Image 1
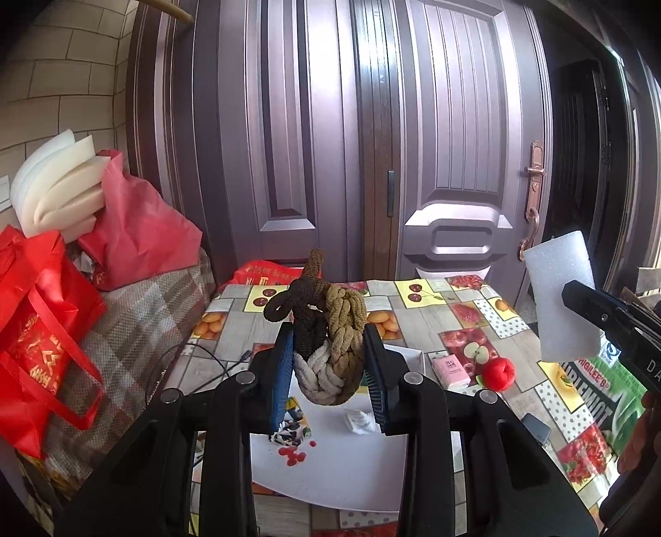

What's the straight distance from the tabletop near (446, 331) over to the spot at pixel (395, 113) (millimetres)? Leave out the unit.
607
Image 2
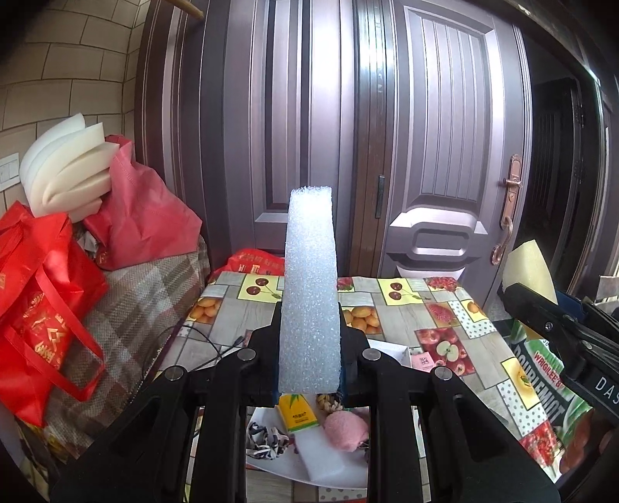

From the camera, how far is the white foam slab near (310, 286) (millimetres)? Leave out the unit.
85
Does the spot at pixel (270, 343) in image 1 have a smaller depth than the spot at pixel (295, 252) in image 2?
no
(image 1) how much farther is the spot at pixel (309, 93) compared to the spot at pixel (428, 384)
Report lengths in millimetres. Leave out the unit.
630
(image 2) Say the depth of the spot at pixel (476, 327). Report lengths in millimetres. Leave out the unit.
522
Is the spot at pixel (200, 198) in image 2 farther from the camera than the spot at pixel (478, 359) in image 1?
yes
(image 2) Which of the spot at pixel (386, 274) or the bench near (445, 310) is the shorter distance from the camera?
bench near (445, 310)
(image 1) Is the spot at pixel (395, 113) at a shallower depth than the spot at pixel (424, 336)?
no
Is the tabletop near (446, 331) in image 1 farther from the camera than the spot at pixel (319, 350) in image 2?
yes
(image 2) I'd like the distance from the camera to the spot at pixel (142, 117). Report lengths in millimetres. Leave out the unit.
567
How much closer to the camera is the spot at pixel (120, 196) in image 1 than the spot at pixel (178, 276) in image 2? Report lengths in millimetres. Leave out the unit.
206
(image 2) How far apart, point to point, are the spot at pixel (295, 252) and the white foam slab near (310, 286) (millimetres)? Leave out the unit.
15
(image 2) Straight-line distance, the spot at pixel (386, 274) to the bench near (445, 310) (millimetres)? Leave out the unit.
427
